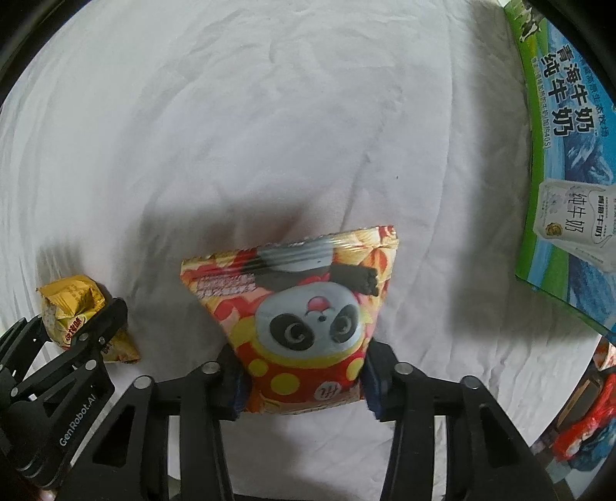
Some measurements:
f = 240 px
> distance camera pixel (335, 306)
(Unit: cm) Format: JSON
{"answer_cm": 7.3}
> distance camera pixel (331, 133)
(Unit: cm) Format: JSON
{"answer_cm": 9.6}
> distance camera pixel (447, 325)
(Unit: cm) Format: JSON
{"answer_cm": 11.7}
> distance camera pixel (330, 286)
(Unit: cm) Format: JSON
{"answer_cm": 7.3}
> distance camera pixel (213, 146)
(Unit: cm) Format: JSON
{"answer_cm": 9.9}
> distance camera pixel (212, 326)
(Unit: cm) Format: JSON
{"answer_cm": 12.0}
